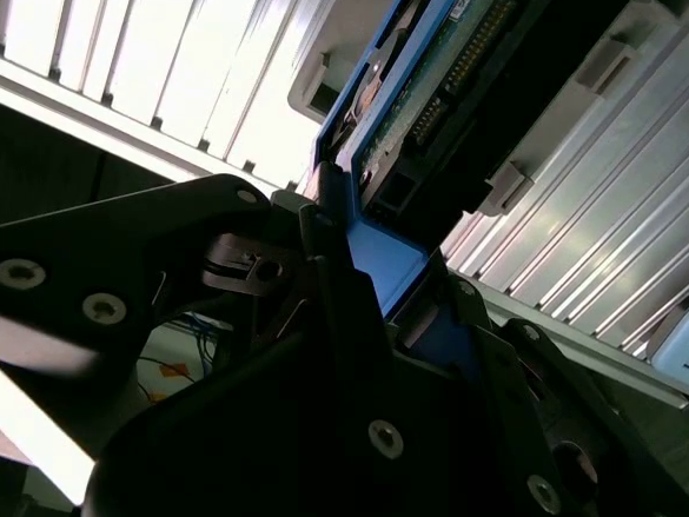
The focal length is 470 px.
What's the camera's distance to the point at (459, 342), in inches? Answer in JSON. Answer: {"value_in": 4.2}
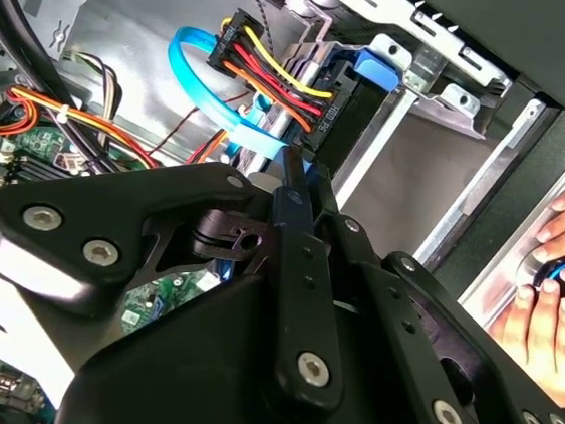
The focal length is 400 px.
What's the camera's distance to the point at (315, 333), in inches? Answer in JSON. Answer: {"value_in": 2.9}
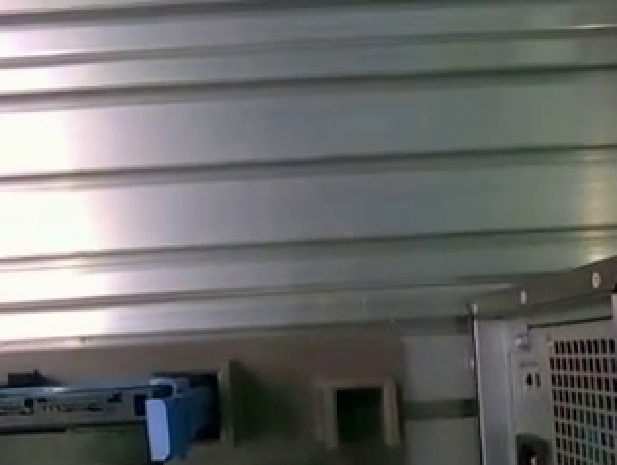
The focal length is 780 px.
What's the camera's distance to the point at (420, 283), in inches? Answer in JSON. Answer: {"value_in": 14.8}
